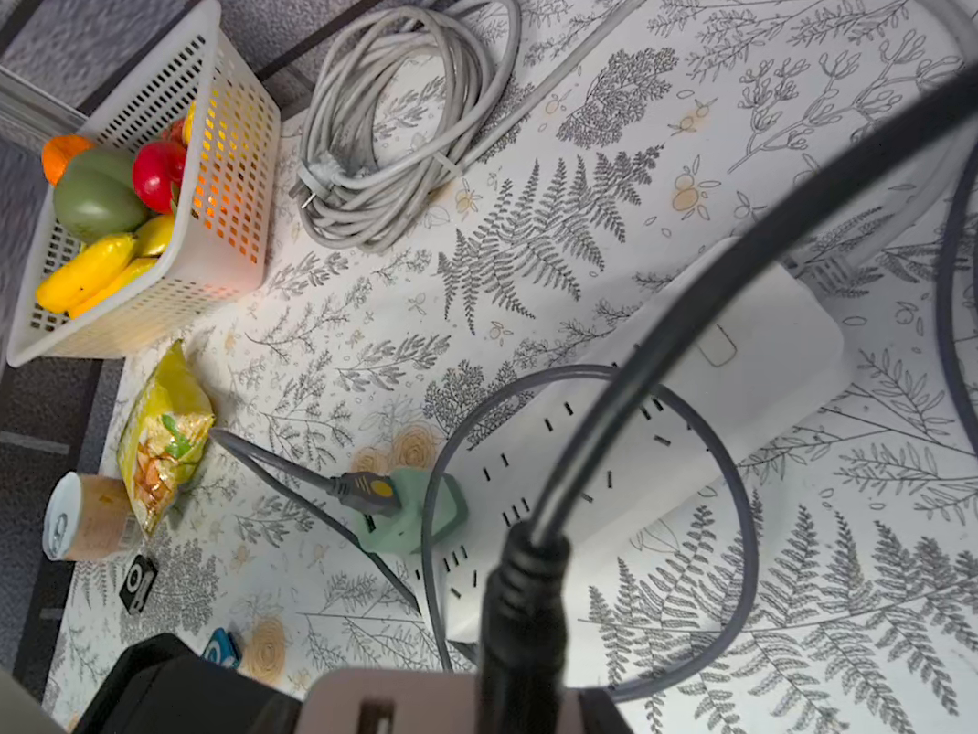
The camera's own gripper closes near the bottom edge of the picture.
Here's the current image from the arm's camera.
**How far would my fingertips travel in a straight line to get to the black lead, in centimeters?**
Around 3.5 cm.

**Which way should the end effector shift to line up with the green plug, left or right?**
Left.

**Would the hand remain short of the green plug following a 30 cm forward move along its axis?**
No.

